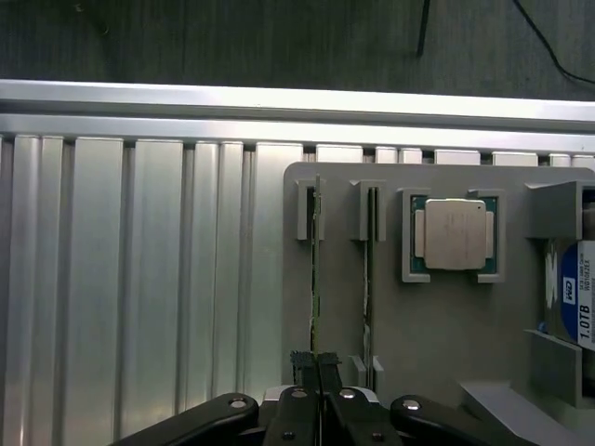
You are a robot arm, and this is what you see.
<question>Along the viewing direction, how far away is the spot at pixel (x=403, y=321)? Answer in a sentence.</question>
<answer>Looking through the camera, the spot at pixel (x=403, y=321) is about 23.3 cm away.</answer>
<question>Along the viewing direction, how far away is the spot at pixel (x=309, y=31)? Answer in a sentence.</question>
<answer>Looking through the camera, the spot at pixel (x=309, y=31) is about 108.7 cm away.</answer>
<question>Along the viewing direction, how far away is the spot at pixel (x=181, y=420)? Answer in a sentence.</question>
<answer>Looking through the camera, the spot at pixel (x=181, y=420) is about 9.2 cm away.</answer>
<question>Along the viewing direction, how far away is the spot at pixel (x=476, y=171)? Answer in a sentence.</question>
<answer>Looking through the camera, the spot at pixel (x=476, y=171) is about 23.9 cm away.</answer>
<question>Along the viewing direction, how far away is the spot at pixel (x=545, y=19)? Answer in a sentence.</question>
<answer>Looking through the camera, the spot at pixel (x=545, y=19) is about 111.8 cm away.</answer>
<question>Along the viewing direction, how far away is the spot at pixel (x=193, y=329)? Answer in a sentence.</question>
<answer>Looking through the camera, the spot at pixel (x=193, y=329) is about 23.9 cm away.</answer>
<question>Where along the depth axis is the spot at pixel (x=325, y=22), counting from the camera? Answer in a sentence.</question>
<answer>Measured from the camera, the spot at pixel (x=325, y=22) is 109.0 cm away.</answer>
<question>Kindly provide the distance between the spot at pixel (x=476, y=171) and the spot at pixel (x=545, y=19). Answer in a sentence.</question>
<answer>As the crow flies, the spot at pixel (x=476, y=171) to the spot at pixel (x=545, y=19) is 124.9 cm.</answer>
